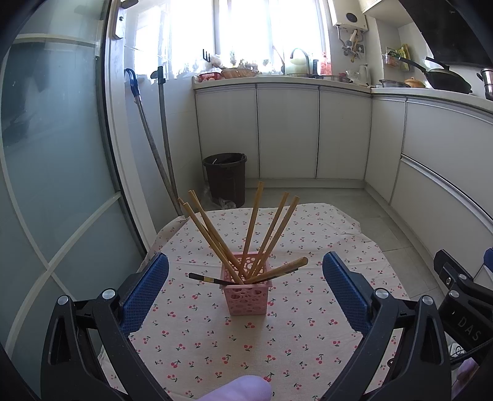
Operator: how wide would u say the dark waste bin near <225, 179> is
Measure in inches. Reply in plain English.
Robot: The dark waste bin near <225, 179> is roughly 8.6 inches across.
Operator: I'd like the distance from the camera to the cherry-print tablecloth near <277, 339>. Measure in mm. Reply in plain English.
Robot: From the lens, the cherry-print tablecloth near <277, 339> is about 254 millimeters away.
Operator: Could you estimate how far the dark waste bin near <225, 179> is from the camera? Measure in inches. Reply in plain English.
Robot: In camera coordinates, the dark waste bin near <225, 179> has a depth of 40.8 inches.
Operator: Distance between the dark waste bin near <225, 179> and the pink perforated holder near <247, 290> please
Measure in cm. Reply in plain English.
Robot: The estimated distance from the pink perforated holder near <247, 290> to the dark waste bin near <225, 179> is 82.3 centimeters.
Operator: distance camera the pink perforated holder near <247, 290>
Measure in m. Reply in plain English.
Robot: The depth of the pink perforated holder near <247, 290> is 0.262 meters.
